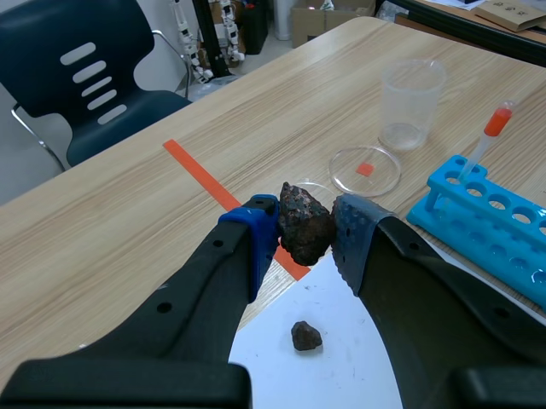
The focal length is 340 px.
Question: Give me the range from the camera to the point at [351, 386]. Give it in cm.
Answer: Approximately 28.6 cm.

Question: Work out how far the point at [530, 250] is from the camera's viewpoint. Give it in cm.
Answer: The point at [530, 250] sits about 32.7 cm away.

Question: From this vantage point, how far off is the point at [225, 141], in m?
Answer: The depth is 0.517 m.

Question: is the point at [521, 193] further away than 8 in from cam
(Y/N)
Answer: Y

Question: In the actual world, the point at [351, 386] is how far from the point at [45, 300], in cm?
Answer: ~34.2 cm

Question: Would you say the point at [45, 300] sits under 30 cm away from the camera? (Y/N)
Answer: N

